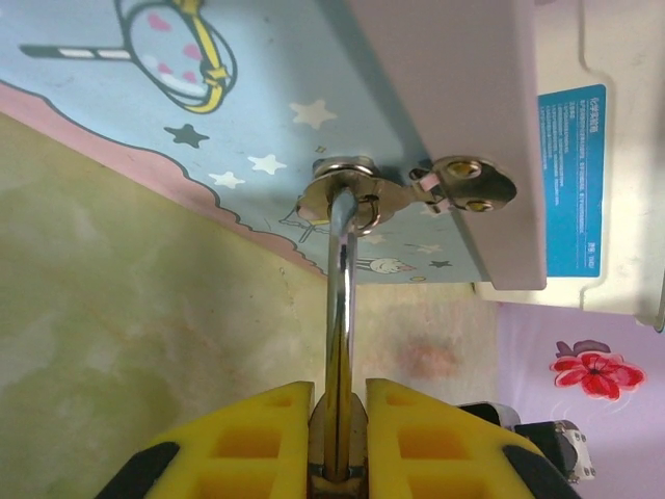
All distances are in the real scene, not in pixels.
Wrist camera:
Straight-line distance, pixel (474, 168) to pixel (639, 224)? 0.342 metres
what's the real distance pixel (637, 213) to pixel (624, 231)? 0.019 metres
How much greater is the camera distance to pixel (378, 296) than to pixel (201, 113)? 0.140 metres
